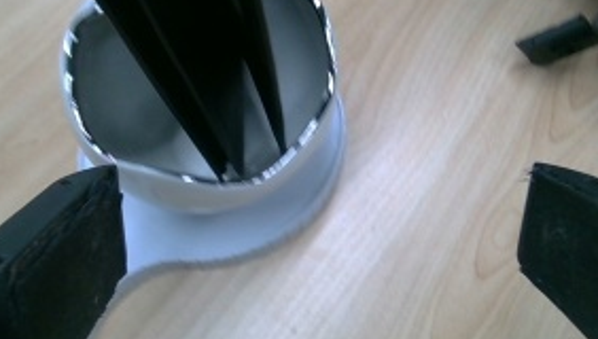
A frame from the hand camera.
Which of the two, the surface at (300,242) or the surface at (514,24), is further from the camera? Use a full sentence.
Checking the surface at (300,242) against the surface at (514,24), the farther from the camera turns out to be the surface at (514,24).

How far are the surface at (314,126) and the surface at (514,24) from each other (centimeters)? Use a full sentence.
The distance from the surface at (314,126) to the surface at (514,24) is 19.7 cm.

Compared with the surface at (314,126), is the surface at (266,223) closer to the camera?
No

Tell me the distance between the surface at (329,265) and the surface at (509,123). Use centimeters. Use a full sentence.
Taking depth into account, the surface at (329,265) and the surface at (509,123) are 14.2 cm apart.

